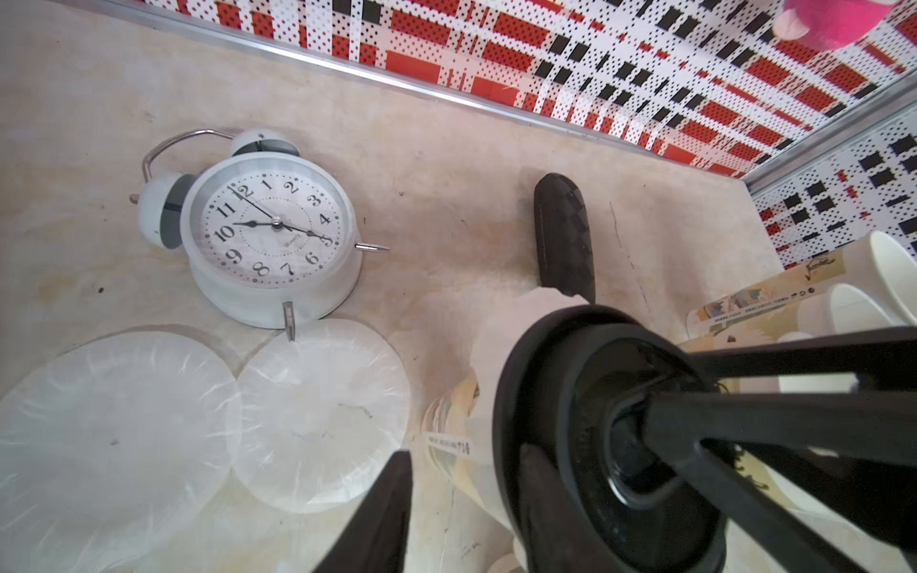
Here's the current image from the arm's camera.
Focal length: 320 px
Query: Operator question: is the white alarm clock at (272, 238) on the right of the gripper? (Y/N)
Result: N
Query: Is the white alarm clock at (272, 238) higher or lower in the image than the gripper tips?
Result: Higher
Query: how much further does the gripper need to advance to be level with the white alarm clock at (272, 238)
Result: About 147mm
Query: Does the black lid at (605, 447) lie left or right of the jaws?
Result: Right
